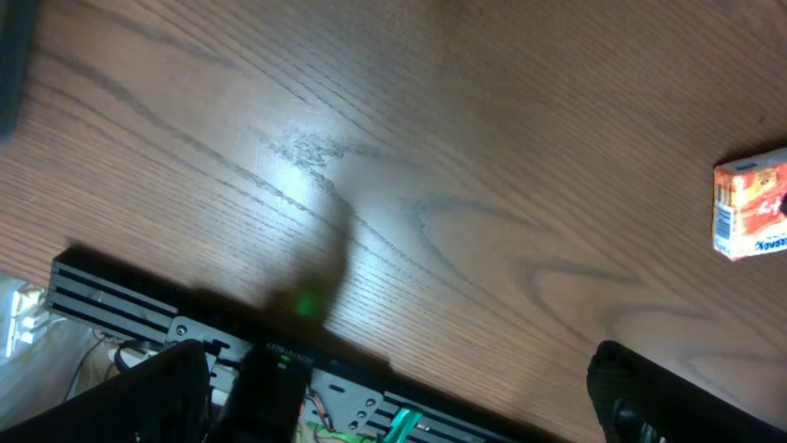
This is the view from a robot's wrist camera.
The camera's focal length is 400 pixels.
How far must the jaws travel forward to reach the level of the orange pack (centimeters)? Leave out the unit.
Answer: 19.1
how far sideways is the orange pack from the tool tip
(Unit: centimeters)
Answer: right: 24.8
